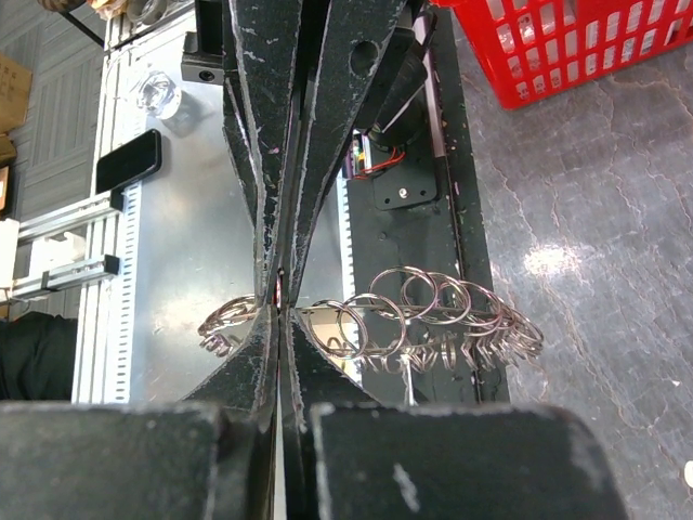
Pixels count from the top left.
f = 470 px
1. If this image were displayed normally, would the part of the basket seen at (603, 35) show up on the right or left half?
right
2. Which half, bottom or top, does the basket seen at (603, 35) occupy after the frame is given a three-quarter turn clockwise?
top
